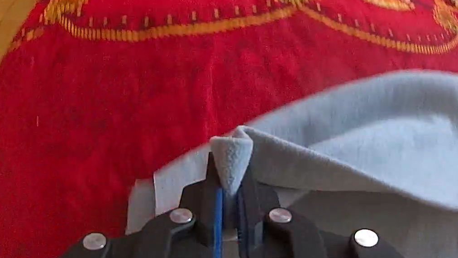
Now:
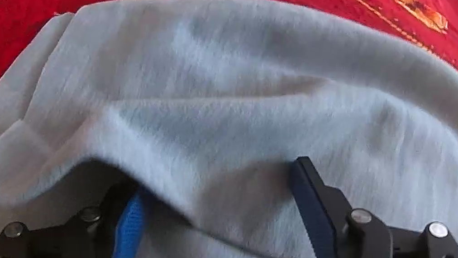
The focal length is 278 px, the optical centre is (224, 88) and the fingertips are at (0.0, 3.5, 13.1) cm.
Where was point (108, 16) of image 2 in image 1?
[184, 169]
